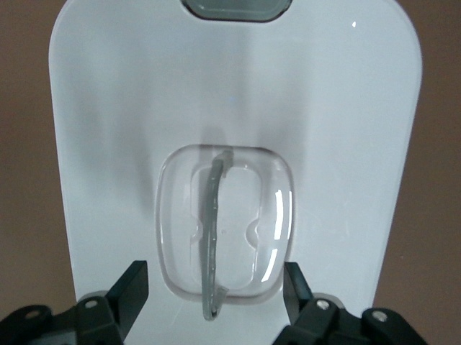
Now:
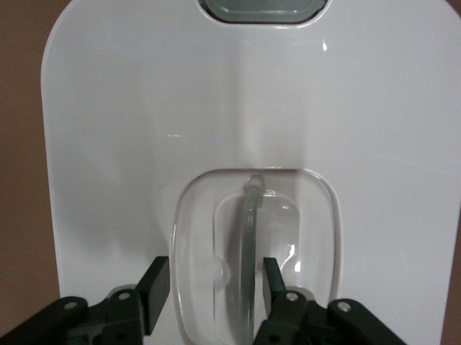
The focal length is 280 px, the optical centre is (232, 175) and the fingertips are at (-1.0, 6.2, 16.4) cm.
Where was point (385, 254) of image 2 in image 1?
[331, 222]
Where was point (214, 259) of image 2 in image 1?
[190, 217]
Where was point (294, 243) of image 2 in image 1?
[256, 208]
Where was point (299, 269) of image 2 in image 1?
[261, 231]
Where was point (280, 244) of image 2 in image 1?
[245, 208]
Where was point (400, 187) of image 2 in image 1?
[346, 166]
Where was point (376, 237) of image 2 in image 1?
[324, 207]
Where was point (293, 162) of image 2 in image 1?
[257, 142]
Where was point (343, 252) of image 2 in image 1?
[297, 218]
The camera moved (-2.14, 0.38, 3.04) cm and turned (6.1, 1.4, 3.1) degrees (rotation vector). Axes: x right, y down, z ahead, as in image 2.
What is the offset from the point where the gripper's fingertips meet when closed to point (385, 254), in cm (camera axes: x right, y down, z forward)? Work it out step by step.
Same point in image 1: (331, 222)
Lens distortion: small
Without the rotation = (331, 222) rotated by (-6.1, -1.4, -3.1) degrees = (329, 247)
Parallax in x = 329 − 385 = -56 px
Pixels from centre = 329 − 232 = 97 px
Depth = (focal length × move right − pixels from centre × move ahead) ÷ parallax = (280 × (-2.14) − 97 × 3.04) ÷ (-56) = (-599.2 − 294.88) ÷ (-56) = -894.08 ÷ (-56) = 16.0 cm
Right of the camera = (x − centre x) × depth ÷ focal length = (385 − 232) × 16.0 ÷ 280 = 8.7 cm
Down from the camera = (y − centre y) × depth ÷ focal length = (254 − 175) × 16.0 ÷ 280 = 4.5 cm
Offset = (right, down, depth) − fingertips = (8.7, 4.5, 16.0) − (-1.0, 6.2, 16.4) = (9.7, -1.7, -0.4) cm
Is that point where the fingertips would close? no
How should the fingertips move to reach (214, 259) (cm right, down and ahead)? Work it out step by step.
Same point in image 1: (190, 217)
Lens distortion: small
Without the rotation = (190, 217) rotated by (-6.1, -1.4, -3.1) degrees = (185, 251)
Parallax in x = 185 − 214 = -29 px
Pixels from centre = 185 − 232 = -47 px
Depth = (focal length × move right − pixels from centre × move ahead) ÷ parallax = (280 × (-2.14) − (-47) × 3.04) ÷ (-29) = (-599.2 − (-142.88)) ÷ (-29) = -456.32 ÷ (-29) = 15.7 cm
Right of the camera = (x − centre x) × depth ÷ focal length = (214 − 232) × 15.7 ÷ 280 = -1.0 cm
Down from the camera = (y − centre y) × depth ÷ focal length = (259 − 175) × 15.7 ÷ 280 = 4.7 cm
Offset = (right, down, depth) − fingertips = (-1.0, 4.7, 15.7) − (-1.0, 6.2, 16.4) = (0.0, -1.5, -0.7) cm
Is that point where the fingertips would close? maybe
